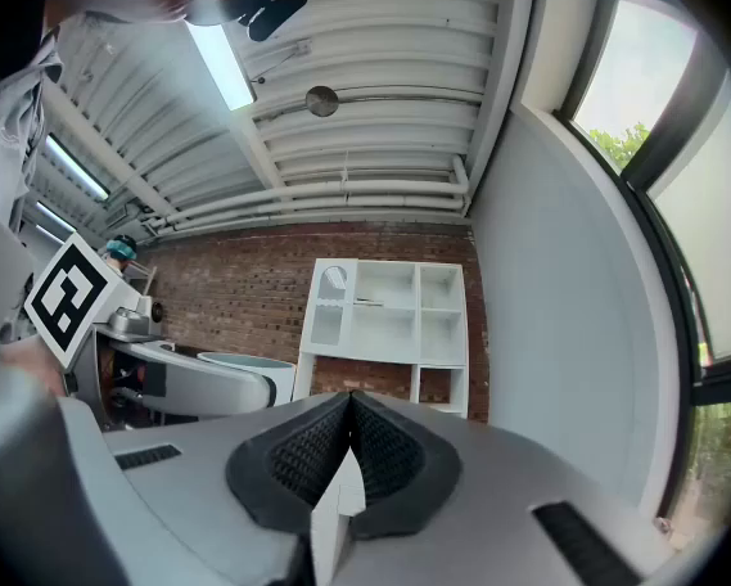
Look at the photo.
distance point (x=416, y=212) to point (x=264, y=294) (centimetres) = 155
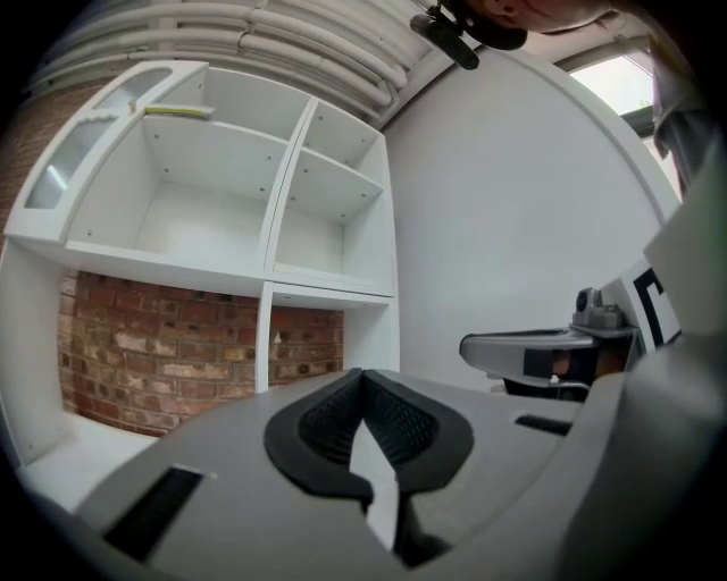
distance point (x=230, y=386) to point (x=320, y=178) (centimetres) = 74
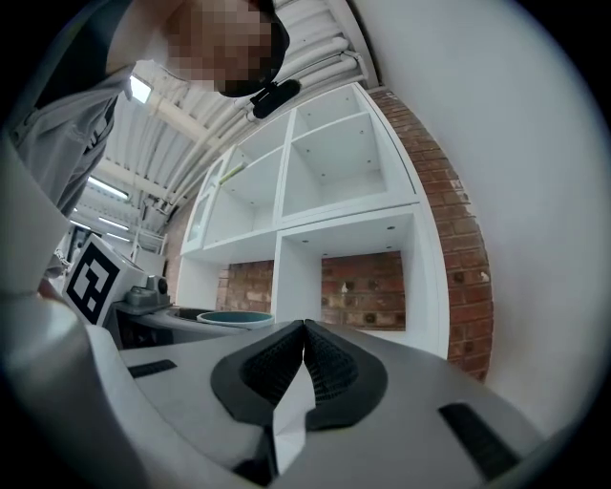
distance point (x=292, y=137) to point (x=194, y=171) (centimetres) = 185
